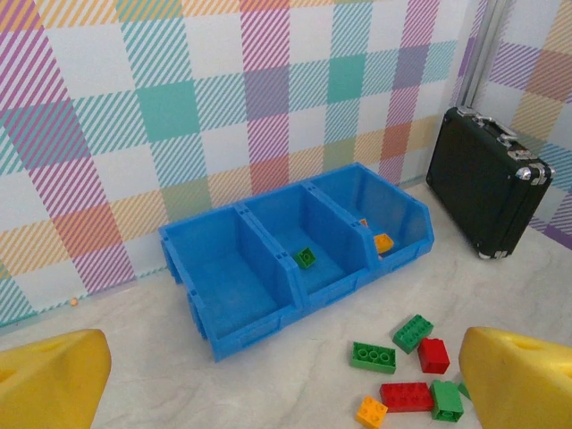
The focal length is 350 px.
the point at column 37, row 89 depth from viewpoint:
45.8 cm
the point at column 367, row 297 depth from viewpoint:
63.5 cm
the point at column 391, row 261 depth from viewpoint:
63.0 cm
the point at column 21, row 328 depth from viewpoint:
59.4 cm
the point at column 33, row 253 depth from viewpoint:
56.9 cm
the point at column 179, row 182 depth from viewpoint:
63.3 cm
